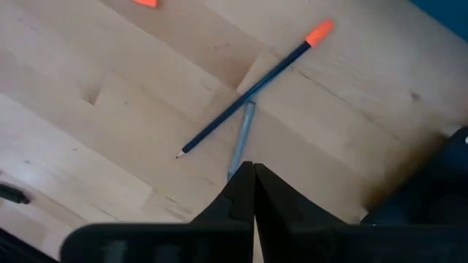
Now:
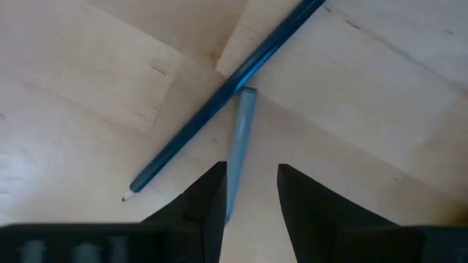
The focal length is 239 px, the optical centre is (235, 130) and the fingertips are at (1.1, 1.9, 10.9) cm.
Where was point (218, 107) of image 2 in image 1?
[235, 109]
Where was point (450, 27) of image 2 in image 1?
[354, 82]
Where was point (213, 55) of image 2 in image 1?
[234, 84]
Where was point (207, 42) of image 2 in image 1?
[233, 77]
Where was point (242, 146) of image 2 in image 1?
[245, 132]
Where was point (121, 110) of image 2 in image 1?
[185, 107]
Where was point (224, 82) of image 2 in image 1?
[240, 97]
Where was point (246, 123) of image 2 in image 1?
[249, 120]
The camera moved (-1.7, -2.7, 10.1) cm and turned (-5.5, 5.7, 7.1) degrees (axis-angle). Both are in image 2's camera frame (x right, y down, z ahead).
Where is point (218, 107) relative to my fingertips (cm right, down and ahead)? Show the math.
Same point in image 1: (235, 109)
Lens distortion: small
Without the rotation = (235, 109) rotated by (5.5, -5.7, -7.1) degrees = (207, 87)
Shift in y = 87 − 107 = -20 px
Pixels from centre = 87 − 130 = -43 px
Depth = (focal length × move down − pixels from centre × move ahead) ÷ shift = (239 × (-2.7) − (-43) × 10.1) ÷ (-20) = (-645.3 − (-434.3)) ÷ (-20) = -211 ÷ (-20) = 10.6 cm
Right of the camera = (x − centre x) × depth ÷ focal length = (218 − 235) × 10.6 ÷ 239 = -0.8 cm
Down from the camera = (y − centre y) × depth ÷ focal length = (107 − 130) × 10.6 ÷ 239 = -1.0 cm
From the fingertips = (right, down, depth) − fingertips = (-0.8, -1.0, 10.6) − (1.1, 1.9, 10.9) = (-1.9, -2.9, -0.3) cm
If I closed now, would that point be between the fingertips? no
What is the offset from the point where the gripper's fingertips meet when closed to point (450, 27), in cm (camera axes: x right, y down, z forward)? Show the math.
Same point in image 1: (354, 82)
Lens distortion: small
Without the rotation = (354, 82) rotated by (5.5, -5.7, -7.1) degrees = (320, 47)
Shift in x = 320 − 450 = -130 px
Pixels from centre = 320 − 235 = 85 px
Depth = (focal length × move right − pixels from centre × move ahead) ÷ shift = (239 × (-1.7) − 85 × 10.1) ÷ (-130) = (-406.3 − 858.5) ÷ (-130) = -1264.8 ÷ (-130) = 9.7 cm
Right of the camera = (x − centre x) × depth ÷ focal length = (450 − 235) × 9.7 ÷ 239 = 8.7 cm
Down from the camera = (y − centre y) × depth ÷ focal length = (27 − 130) × 9.7 ÷ 239 = -4.2 cm
From the fingertips = (right, down, depth) − fingertips = (8.7, -4.2, 9.7) − (1.1, 1.9, 10.9) = (7.6, -6.1, -1.2) cm
If I closed now, would that point be between the fingertips? no
